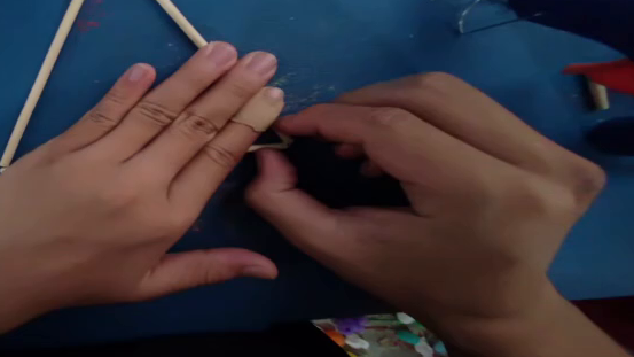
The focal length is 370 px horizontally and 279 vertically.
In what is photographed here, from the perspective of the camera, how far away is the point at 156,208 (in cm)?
13.2

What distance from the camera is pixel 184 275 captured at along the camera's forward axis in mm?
160

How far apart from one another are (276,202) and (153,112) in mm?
72

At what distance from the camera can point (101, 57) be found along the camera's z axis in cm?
13.8

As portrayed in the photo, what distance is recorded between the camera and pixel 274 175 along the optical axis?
0.170 metres

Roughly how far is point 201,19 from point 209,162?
0.273 ft

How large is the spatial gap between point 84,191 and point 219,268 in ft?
0.249

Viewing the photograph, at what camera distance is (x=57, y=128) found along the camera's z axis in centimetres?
13.9

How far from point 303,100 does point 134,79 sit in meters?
0.081

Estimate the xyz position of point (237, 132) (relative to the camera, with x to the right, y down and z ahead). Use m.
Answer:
(-0.031, -0.026, 0.160)

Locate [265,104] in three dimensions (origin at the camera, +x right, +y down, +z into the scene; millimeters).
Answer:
(-20, -42, 166)

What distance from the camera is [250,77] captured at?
158 mm

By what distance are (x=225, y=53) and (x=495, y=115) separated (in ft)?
0.311

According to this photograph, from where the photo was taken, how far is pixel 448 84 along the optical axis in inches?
6.07

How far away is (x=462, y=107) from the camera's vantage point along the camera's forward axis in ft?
0.499

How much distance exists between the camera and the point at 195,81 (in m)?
0.146

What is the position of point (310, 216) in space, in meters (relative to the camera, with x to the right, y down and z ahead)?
(-0.003, 0.020, 0.167)
